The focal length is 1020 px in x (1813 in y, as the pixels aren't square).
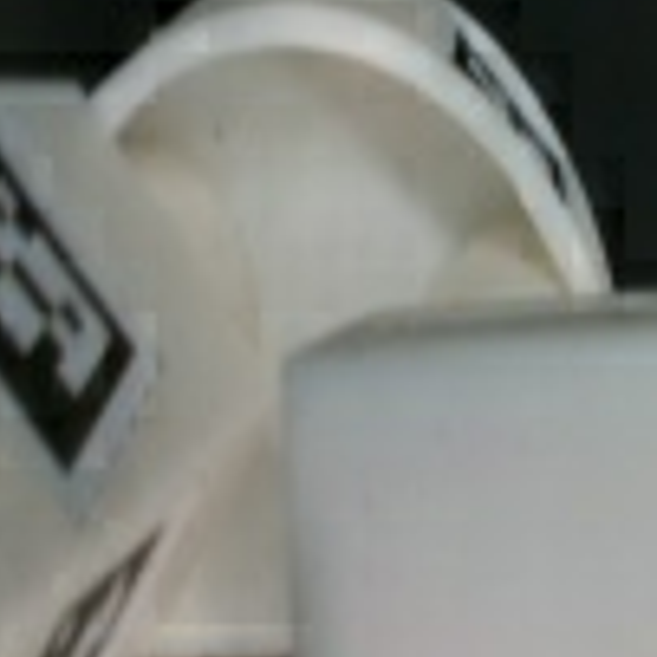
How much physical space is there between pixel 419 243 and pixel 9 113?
6.2 centimetres

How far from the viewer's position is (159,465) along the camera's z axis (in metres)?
0.11

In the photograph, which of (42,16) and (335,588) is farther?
(42,16)

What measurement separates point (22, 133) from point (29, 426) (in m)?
0.03

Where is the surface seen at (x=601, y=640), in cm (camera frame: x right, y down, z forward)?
(2.0, 1.3, 7.4)

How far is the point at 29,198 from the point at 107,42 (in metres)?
0.06

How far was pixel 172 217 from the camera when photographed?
0.455ft

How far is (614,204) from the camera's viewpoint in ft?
0.53

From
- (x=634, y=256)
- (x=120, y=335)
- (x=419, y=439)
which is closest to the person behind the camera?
(x=419, y=439)

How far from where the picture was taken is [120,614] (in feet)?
0.38

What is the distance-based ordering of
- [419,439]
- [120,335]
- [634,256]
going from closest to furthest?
[419,439]
[120,335]
[634,256]

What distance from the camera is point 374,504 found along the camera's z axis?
7.5 centimetres

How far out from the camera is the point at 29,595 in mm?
85

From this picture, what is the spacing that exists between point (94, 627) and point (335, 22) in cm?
4.7

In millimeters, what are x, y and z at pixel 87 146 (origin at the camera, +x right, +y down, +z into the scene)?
(-27, -12, 124)

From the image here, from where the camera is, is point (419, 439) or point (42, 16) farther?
point (42, 16)

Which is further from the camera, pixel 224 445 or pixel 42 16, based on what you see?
pixel 42 16

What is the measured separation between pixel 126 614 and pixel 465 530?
5.7 cm

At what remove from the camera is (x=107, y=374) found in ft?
0.35

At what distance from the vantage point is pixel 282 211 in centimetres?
15.5

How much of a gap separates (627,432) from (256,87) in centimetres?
8.5

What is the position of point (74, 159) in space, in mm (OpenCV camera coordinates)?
(-28, -11, 119)

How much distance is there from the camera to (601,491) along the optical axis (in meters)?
0.07
